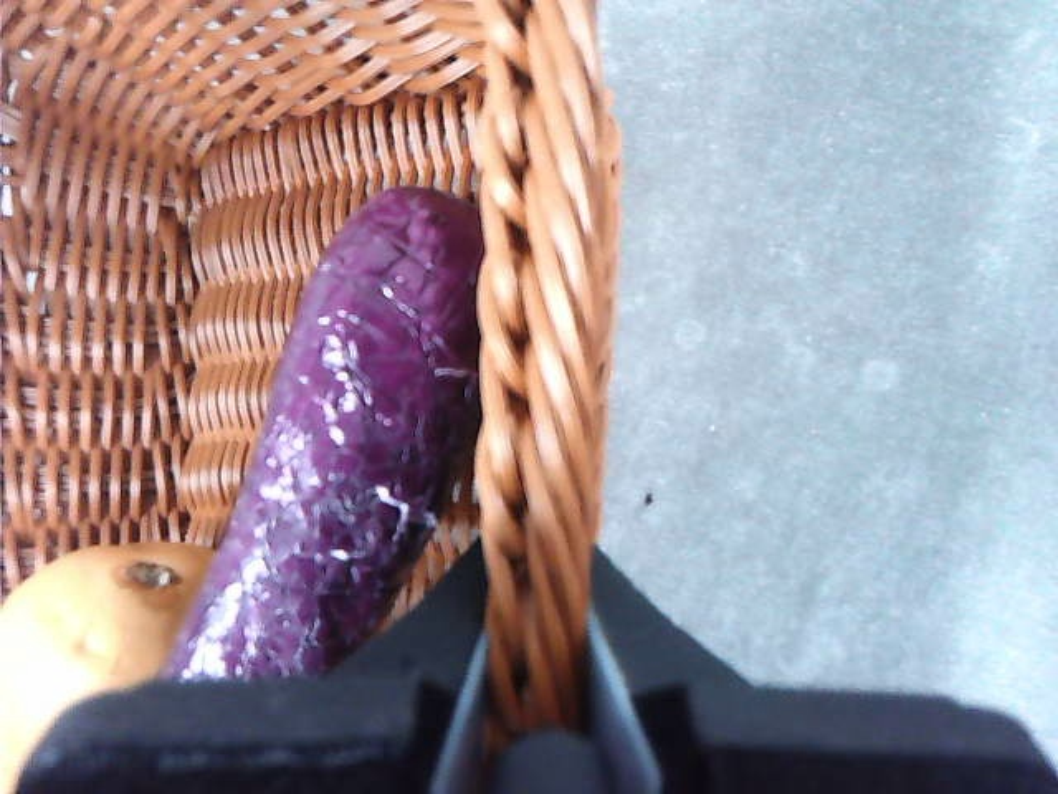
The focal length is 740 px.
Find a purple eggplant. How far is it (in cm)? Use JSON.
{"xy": [372, 417], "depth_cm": 13.8}
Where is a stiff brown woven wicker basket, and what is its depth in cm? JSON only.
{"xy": [192, 144], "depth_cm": 25.0}
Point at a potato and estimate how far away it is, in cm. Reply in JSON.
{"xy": [90, 627], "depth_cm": 16.9}
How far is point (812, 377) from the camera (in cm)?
24.5
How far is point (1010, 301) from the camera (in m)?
0.228
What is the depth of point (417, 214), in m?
0.147
